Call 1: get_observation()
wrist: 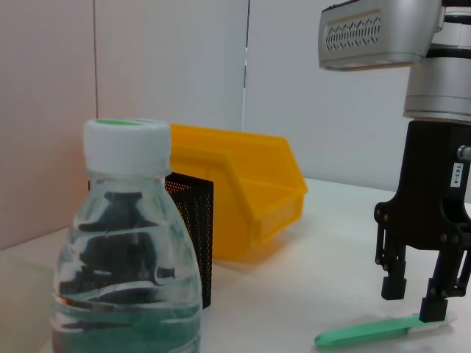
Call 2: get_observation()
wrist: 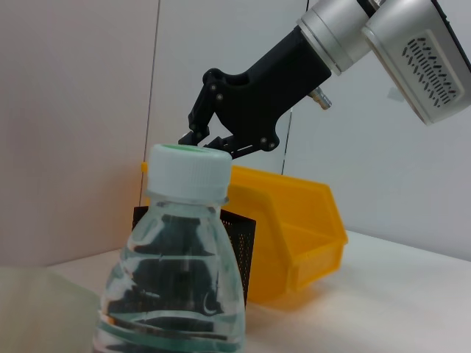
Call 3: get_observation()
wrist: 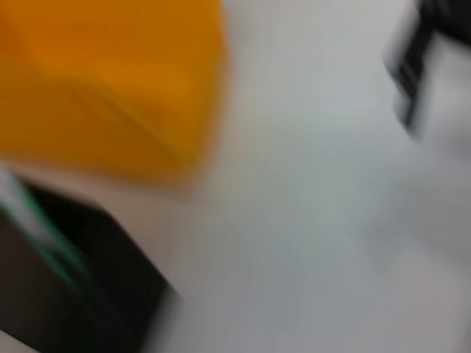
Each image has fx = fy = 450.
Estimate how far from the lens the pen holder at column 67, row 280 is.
around 223 mm
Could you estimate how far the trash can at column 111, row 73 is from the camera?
around 436 mm
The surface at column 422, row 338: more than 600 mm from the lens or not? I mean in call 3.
no
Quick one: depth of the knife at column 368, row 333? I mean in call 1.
around 339 mm
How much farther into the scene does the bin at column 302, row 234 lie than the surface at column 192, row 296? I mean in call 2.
around 385 mm
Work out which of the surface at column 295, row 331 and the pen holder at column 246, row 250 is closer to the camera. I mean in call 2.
the pen holder at column 246, row 250
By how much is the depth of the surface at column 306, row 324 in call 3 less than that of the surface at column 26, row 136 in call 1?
190 mm
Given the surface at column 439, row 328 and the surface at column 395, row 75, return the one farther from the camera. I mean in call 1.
the surface at column 395, row 75
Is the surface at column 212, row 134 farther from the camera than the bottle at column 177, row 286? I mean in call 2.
yes
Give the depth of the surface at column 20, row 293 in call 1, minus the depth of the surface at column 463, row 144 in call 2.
-424 mm
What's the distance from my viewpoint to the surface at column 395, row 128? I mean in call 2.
around 801 mm
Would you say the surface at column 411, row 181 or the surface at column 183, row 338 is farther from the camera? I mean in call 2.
the surface at column 411, row 181
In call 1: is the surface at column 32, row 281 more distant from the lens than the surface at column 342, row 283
no
